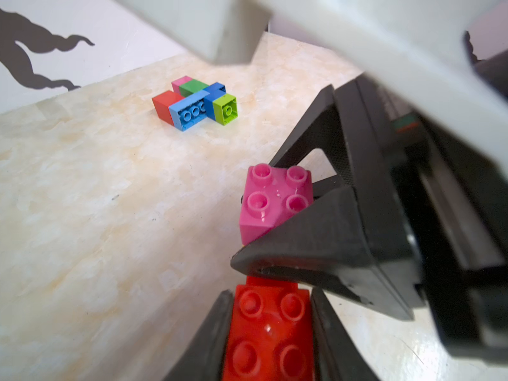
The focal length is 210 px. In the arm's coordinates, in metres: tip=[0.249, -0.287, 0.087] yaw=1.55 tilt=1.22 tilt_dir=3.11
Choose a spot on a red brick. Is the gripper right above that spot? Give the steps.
Red brick: pixel (267, 330)
Spot straight below the gripper: (268, 303)
Gap right in the picture ≈ -0.001 m
Gap up in the picture ≈ -0.012 m
Picture right, in the arm's axes = (cos(yaw), sin(yaw)) = (cos(1.55), sin(1.55)) = (0.021, 1.000)
Picture up, in the arm's axes = (-sin(yaw), cos(yaw)) = (-1.000, 0.021)
Move = gap right × picture right + gap up × picture up = -0.001 × (0.021, 1.000) + (-0.012) × (-1.000, 0.021) = (0.012, -0.001) m
Target = tip + move = (0.249, -0.287) + (0.012, -0.001) = (0.261, -0.288) m
Distance to move = √(0.012² + (-0.001)²) = 0.012 m
Lined up (within 0.02 m)? 0.012 < 0.02, so yes
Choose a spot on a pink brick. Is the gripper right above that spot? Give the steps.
Pink brick: pixel (273, 200)
Spot straight below the gripper: (268, 303)
Gap right in the picture ≈ 0.001 m
Gap up in the picture ≈ 0.030 m
Picture right, in the arm's axes = (cos(yaw), sin(yaw)) = (cos(1.55), sin(1.55)) = (0.021, 1.000)
Picture up, in the arm's axes = (-sin(yaw), cos(yaw)) = (-1.000, 0.021)
Move = gap right × picture right + gap up × picture up = 0.001 × (0.021, 1.000) + 0.030 × (-1.000, 0.021) = (-0.030, 0.002) m
Target = tip + move = (0.249, -0.287) + (-0.030, 0.002) = (0.219, -0.285) m
Distance to move = √((-0.030)² + 0.002²) = 0.030 m
Lined up (within 0.02 m)? 0.030 ≥ 0.02, so no
